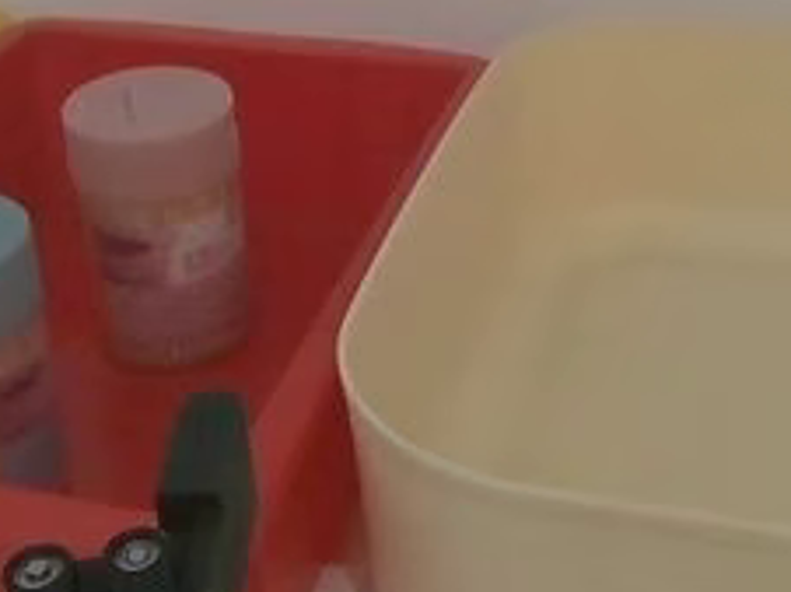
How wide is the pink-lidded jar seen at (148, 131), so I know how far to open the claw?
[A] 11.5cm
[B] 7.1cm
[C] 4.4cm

C

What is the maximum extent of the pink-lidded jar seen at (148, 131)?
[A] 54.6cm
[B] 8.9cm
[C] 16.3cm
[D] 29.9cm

B

